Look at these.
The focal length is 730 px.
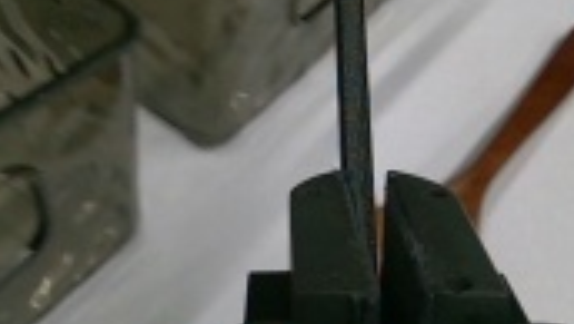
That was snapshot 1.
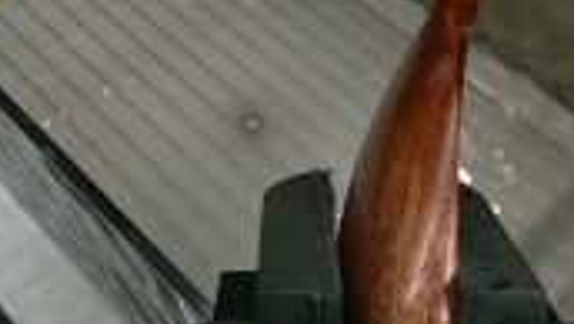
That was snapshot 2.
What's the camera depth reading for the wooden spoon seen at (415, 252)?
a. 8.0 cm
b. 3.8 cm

a

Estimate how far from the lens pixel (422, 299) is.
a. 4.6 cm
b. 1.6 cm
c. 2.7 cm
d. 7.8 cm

d

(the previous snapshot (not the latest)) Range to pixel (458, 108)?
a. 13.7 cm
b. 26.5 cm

b

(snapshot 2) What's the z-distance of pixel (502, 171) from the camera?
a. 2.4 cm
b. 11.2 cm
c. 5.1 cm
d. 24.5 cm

d

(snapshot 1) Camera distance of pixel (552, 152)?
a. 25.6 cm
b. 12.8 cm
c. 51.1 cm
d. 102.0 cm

a

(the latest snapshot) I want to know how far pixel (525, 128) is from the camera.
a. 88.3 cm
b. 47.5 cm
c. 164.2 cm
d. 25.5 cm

d

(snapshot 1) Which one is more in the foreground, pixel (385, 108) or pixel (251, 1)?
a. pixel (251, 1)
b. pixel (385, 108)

a

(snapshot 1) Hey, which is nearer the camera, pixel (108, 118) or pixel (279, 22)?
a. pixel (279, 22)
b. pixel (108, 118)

b

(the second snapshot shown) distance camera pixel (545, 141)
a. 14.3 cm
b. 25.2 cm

b

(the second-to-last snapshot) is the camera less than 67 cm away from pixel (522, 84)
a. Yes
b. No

a

